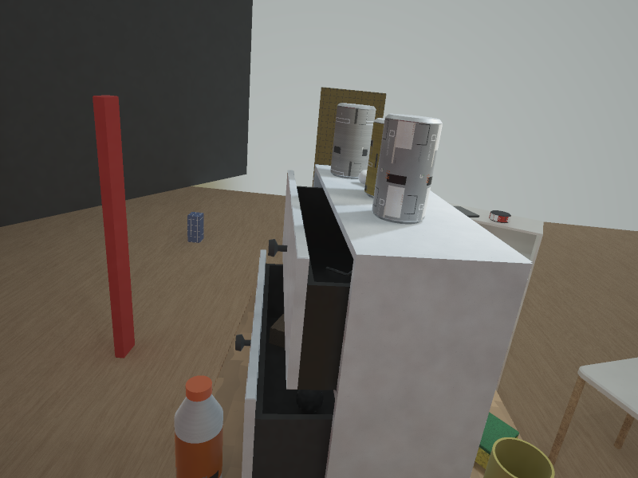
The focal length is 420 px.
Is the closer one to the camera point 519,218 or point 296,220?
point 296,220

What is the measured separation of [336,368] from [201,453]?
0.20 meters

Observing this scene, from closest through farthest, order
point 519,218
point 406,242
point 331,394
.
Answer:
point 406,242
point 331,394
point 519,218

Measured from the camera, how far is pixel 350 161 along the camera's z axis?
2.323 ft

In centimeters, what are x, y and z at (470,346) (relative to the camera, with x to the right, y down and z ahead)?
(16.0, 11.3, 43.8)

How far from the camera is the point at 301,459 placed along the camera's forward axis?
49.3 cm

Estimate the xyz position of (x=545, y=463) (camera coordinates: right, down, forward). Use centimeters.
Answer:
(28.6, 28.4, 52.8)

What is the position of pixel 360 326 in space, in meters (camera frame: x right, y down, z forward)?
(0.041, 0.087, 0.417)

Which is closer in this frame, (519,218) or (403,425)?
(403,425)

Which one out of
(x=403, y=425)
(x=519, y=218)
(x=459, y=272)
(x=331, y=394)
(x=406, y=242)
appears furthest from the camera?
(x=519, y=218)

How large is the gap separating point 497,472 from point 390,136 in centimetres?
42.9

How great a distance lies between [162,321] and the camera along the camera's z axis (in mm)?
2425

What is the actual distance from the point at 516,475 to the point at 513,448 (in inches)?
1.71

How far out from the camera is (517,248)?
195.4 cm

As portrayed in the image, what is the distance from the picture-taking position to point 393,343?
42.8cm

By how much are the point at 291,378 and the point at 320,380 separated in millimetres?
33

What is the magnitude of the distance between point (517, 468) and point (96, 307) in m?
2.52

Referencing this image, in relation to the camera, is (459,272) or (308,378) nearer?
(459,272)

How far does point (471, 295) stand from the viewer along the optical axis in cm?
41.6

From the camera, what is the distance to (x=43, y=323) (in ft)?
7.53

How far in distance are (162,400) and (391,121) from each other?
178.8cm

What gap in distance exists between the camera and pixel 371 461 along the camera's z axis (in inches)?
18.99

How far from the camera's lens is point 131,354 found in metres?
2.12
